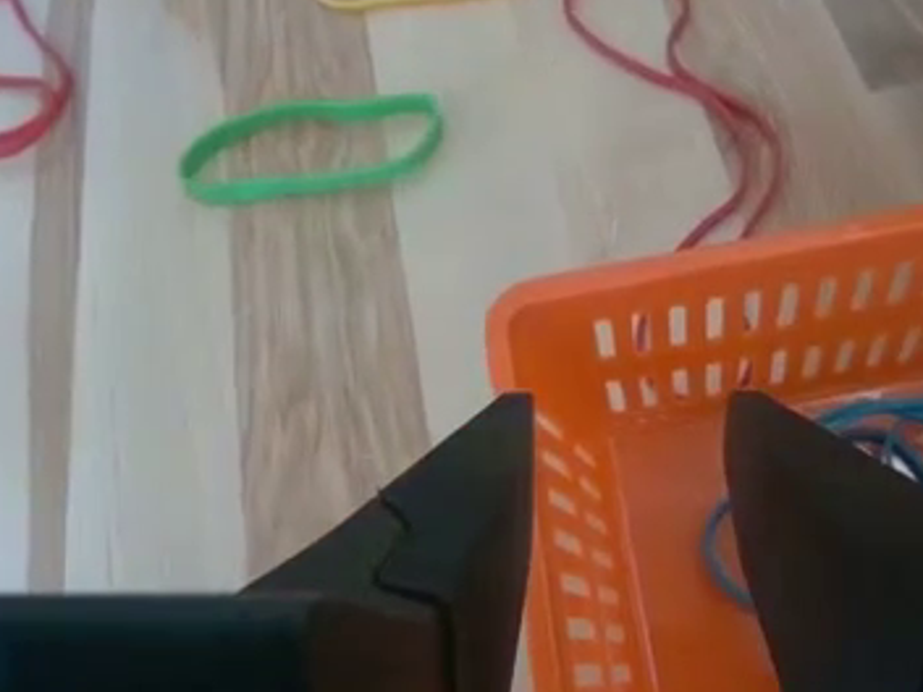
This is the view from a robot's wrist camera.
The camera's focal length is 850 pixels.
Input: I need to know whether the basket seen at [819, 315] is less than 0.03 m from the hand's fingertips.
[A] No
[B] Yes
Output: A
